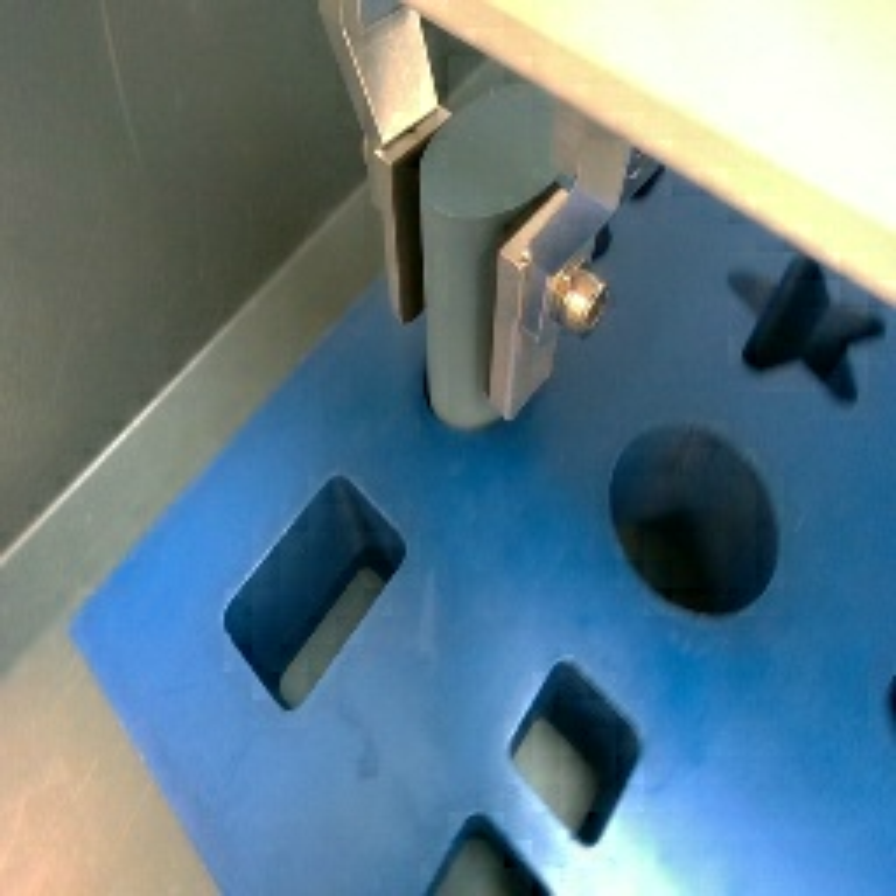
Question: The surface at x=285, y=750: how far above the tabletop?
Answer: About 4.7 cm

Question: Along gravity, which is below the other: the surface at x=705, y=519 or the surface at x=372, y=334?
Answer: The surface at x=705, y=519

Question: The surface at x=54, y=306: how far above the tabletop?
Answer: About 4.4 cm

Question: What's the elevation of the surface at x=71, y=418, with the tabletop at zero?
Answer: About 1.6 cm

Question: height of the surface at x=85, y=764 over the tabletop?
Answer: About 0.0 cm

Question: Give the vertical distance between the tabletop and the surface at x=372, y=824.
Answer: About 4.6 cm

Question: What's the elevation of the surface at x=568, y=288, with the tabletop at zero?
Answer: About 9.3 cm

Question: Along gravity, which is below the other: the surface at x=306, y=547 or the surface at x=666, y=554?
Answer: The surface at x=666, y=554

